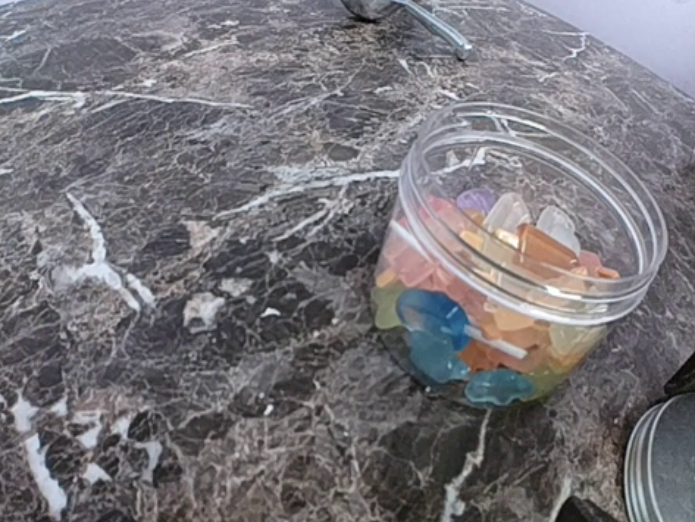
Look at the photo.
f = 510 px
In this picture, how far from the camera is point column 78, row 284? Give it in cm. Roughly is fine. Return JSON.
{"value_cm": 16}
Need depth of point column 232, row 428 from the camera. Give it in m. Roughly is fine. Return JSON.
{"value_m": 0.13}
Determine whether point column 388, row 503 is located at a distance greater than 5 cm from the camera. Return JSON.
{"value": true}
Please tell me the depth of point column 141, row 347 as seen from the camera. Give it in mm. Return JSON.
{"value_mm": 145}
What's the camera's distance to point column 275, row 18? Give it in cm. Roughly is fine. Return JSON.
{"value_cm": 35}
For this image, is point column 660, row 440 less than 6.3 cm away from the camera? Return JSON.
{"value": false}
